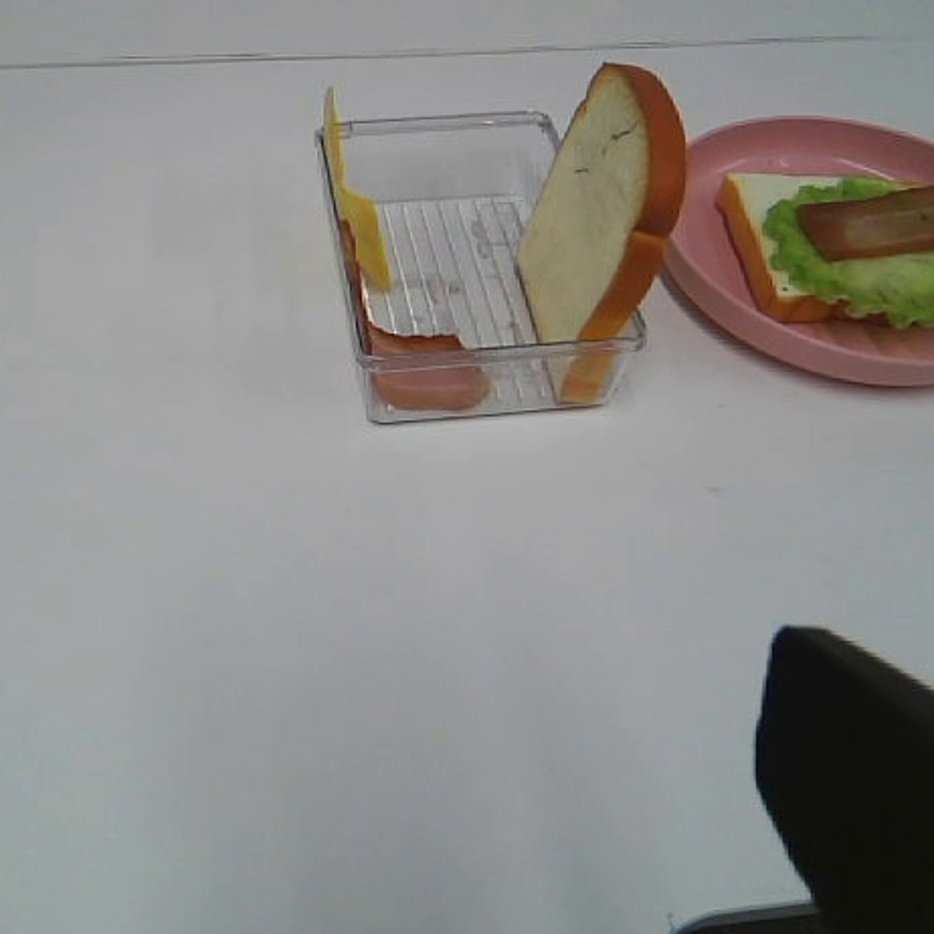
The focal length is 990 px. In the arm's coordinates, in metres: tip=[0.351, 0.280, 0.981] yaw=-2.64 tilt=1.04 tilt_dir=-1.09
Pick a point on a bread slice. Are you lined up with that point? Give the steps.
Bread slice: at (607, 211)
Going straight down, the gripper lands: below the image
Offset right in the image ≈ 0.121 m
Offset up in the image ≈ 0.303 m
Image right, in the arm's axes = (cos(yaw), sin(yaw)) = (cos(-2.64), sin(-2.64)) = (-0.877, -0.481)
Image up, in the arm's axes = (-sin(yaw), cos(yaw)) = (0.481, -0.877)
Move = offset right · image right + offset up · image up = 0.121 · (-0.877, -0.481) + 0.303 · (0.481, -0.877) = (0.040, -0.324) m
Target = tip + move = (0.351, 0.280) + (0.040, -0.324) = (0.391, -0.044) m
Length of the move = √(0.040² + (-0.324)²) = 0.326 m
Lined up (within 0.02 m)? 0.326 ≥ 0.02, so no
